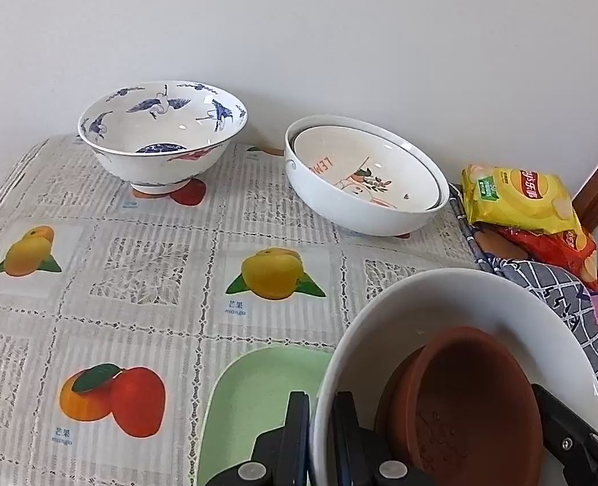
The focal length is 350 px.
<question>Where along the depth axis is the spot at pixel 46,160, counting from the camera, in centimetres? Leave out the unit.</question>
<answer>37</answer>
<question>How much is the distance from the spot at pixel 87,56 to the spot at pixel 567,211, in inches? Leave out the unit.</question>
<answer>27</answer>
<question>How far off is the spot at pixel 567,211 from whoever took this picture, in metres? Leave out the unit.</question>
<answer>0.39</answer>
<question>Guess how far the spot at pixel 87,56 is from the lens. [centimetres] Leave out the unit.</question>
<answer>36</answer>
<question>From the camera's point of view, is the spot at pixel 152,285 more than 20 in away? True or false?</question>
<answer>false</answer>
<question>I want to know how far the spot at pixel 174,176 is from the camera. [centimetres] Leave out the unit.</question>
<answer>32</answer>
